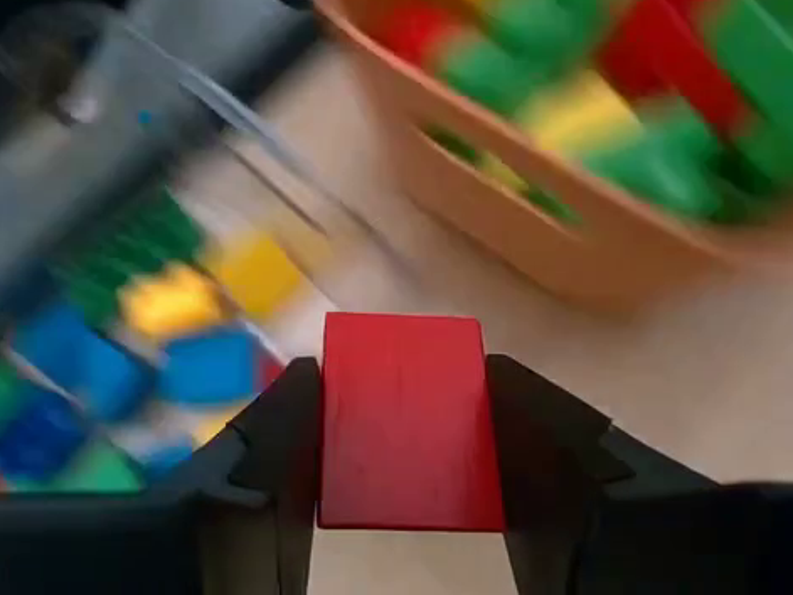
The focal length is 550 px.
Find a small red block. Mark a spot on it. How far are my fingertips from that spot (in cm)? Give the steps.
Where the fingertips would meet: at (395, 392), depth ≈ 11.0 cm
Small red block: at (409, 454), depth ≈ 8.7 cm
Ahead = object depth − fingertip depth = 8.7 − 11.0 = -2.3 cm
Right of the fingertips ≈ 0.0 cm
Down from the fingertips ≈ 0.6 cm
Distance = √(ahead² + right² + down²) = √((-2.3)² + 0.0² + 0.6²) = 2.4 cm
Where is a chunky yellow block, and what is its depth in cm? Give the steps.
Position in the image: (251, 267)
Edge pixels: (233, 244), (280, 302)
Apparent size = √((280 − 233)² + (302 − 244)²) = 75 px
Actual size ≈ 3.4 cm
Depth = focal length × actual size ÷ apparent size = 550 × 3.4 ÷ 75 = 24.9 cm
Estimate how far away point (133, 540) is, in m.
0.04
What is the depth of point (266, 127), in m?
0.28
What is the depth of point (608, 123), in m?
0.20
